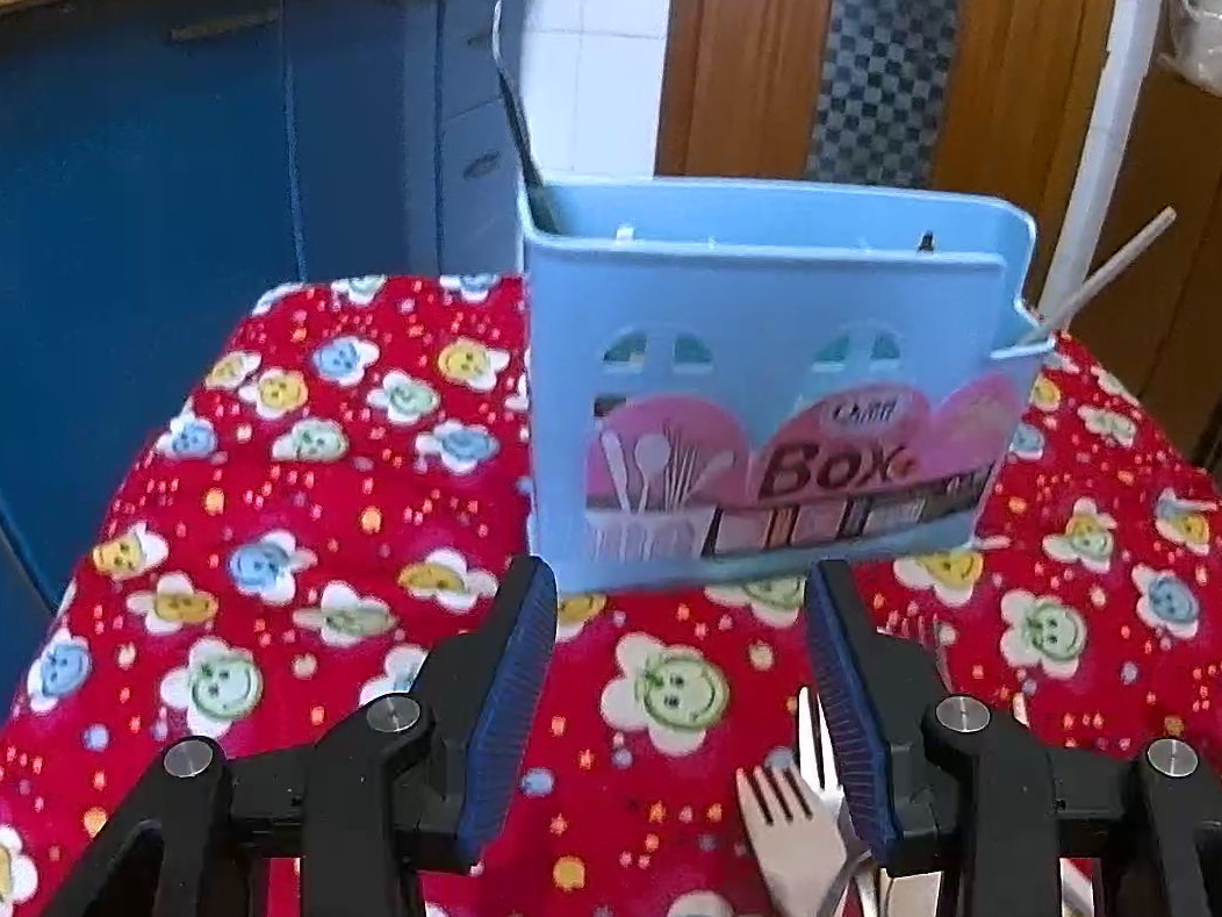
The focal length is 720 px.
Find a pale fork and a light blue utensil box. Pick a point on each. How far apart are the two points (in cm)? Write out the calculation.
Pale fork: pixel (795, 839), depth ≈ 17.1 cm
Light blue utensil box: pixel (771, 398), depth ≈ 20.9 cm
Gap in the image plane ≈ 12.3 cm
Depth gap = 20.9 - 17.1 = 3.8 cm
Straight-line distance = √(gap in the image plane² + depth gap²) = √(12.3² + 3.8²) = 12.9 cm
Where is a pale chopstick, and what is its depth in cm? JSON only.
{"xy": [1108, 276], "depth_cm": 23.1}
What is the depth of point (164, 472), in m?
0.276
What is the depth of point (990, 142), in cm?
129.3
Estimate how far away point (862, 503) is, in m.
0.252
